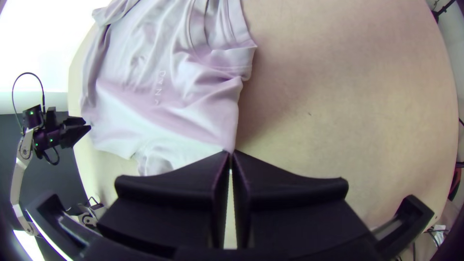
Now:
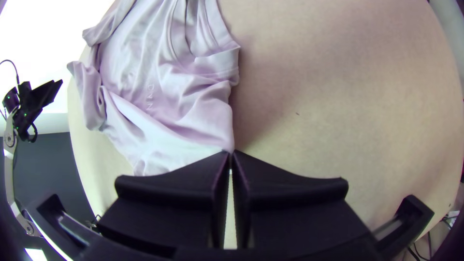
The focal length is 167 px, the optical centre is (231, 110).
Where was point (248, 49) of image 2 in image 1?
[266, 49]
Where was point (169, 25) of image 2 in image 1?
[189, 14]
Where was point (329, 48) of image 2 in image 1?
[344, 57]
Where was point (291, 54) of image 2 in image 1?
[309, 58]
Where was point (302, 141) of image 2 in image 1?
[311, 139]
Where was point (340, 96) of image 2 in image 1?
[348, 102]
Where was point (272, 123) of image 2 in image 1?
[285, 121]
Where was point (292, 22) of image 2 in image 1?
[312, 28]
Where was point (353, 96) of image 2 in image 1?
[360, 104]
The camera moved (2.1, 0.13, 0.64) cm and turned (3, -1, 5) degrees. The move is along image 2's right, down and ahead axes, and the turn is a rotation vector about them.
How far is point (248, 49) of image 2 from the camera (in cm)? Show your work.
Match in image 1: (266, 49)
Lens distortion: too large to triangulate
Estimated depth ≈ 17.0 cm
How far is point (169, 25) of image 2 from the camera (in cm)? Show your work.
Match in image 1: (189, 14)
Lens distortion: too large to triangulate
Estimated depth ≈ 18.6 cm
